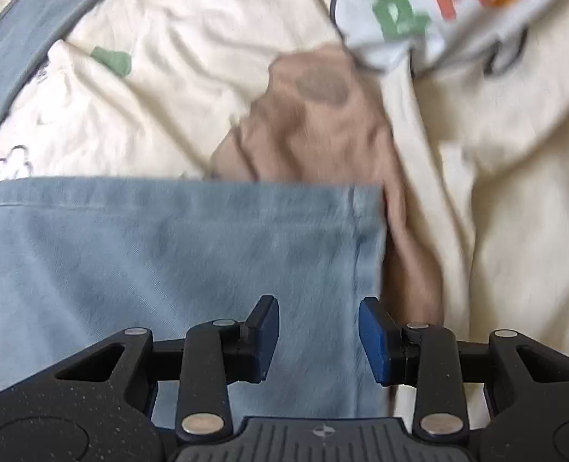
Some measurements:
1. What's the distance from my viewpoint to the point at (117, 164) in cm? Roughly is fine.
29
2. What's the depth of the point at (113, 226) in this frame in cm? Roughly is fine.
28
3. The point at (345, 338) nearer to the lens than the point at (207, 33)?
yes
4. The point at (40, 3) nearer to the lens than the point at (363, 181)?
no
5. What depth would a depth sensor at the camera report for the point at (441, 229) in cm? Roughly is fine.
19
